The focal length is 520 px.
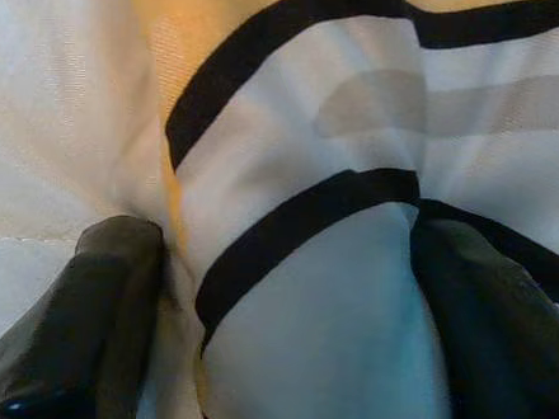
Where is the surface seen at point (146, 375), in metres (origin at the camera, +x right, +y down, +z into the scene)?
(-0.022, 0.027, 0.085)

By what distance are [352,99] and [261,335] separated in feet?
0.124

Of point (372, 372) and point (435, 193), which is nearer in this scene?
point (372, 372)

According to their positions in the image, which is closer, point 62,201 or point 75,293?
point 75,293

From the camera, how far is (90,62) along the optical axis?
91mm

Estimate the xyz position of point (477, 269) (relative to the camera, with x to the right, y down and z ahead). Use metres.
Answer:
(0.028, 0.009, 0.077)

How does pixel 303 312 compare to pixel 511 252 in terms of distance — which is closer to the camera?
pixel 303 312

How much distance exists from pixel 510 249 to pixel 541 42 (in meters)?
0.037

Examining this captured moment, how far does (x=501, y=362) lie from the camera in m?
0.066

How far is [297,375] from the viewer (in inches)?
2.74

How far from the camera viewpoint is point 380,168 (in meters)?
0.082

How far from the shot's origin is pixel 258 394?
2.76 inches

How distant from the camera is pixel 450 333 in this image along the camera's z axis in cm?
7.6

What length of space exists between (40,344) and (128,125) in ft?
0.146

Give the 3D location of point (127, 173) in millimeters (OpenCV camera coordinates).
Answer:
(-28, -7, 94)

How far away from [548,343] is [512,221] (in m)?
0.039

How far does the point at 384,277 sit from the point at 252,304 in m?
0.020

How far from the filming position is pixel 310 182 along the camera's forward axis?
76mm

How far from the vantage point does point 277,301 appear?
0.072m

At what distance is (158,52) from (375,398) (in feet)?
0.191

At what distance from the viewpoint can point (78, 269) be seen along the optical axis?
0.072m
